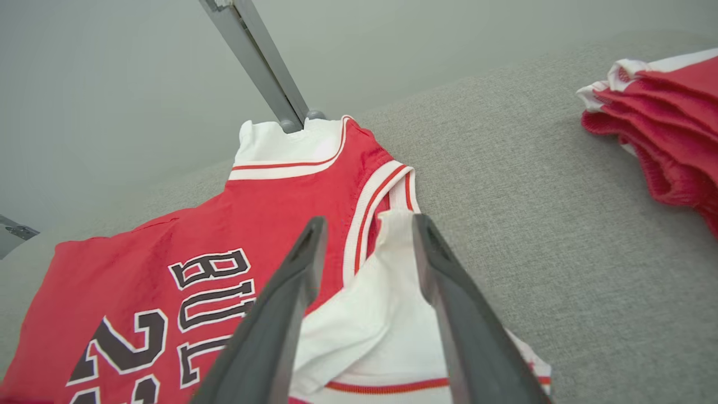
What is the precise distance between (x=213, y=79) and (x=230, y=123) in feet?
0.336

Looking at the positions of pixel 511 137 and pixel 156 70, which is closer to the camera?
pixel 511 137

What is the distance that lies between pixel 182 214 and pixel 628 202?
1.192ft

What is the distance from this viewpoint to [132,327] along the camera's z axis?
7.95 inches

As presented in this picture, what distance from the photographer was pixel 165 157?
69.7 cm

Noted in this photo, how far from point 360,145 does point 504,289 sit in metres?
0.147

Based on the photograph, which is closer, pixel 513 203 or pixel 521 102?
pixel 513 203

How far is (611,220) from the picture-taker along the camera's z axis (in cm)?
16.0

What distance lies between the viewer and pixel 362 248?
18.8 cm

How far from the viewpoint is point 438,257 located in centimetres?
8.6

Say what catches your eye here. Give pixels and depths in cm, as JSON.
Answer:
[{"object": "white sleeve", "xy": [359, 314], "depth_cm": 15.3}]

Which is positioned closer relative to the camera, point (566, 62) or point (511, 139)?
point (511, 139)

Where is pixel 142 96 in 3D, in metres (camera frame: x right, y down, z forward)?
(-0.456, -0.219, 0.572)

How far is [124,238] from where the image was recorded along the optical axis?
282 millimetres

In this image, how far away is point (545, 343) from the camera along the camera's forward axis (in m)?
0.134

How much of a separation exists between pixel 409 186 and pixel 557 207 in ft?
0.319

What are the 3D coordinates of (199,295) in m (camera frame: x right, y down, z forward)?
(-0.117, 0.071, 0.204)

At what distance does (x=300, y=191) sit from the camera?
0.249 m
